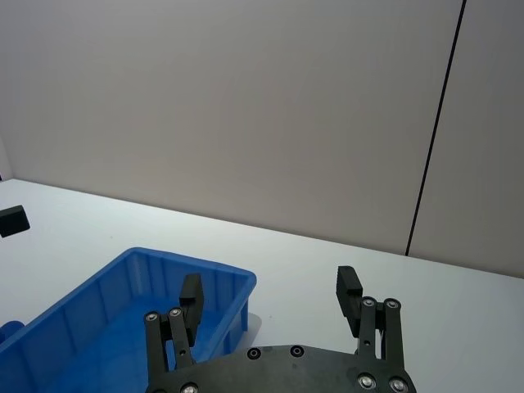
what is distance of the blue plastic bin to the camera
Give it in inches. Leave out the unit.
14.2
